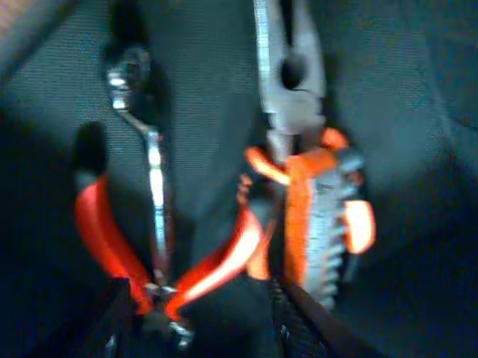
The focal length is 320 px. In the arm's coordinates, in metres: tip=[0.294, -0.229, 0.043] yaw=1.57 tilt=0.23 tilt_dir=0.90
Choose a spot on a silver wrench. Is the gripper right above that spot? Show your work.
Silver wrench: at (150, 170)
Where the gripper would land: (180, 193)
Gap right in the picture ≈ -0.011 m
Gap up in the picture ≈ 0.014 m
Picture right, in the arm's axes = (cos(yaw), sin(yaw)) = (cos(1.57), sin(1.57)) = (0.001, 1.000)
Picture up, in the arm's axes = (-sin(yaw), cos(yaw)) = (-1.000, 0.001)
Move = gap right * picture right + gap up * picture up = -0.011 * (0.001, 1.000) + 0.014 * (-1.000, 0.001) = (-0.014, -0.011) m
Target = tip + move = (0.294, -0.229) + (-0.014, -0.011) = (0.280, -0.240) m
Distance to move = sqrt((-0.014)^2 + (-0.011)^2) = 0.018 m
Lined up (within 0.02 m)? 0.018 < 0.02, so yes
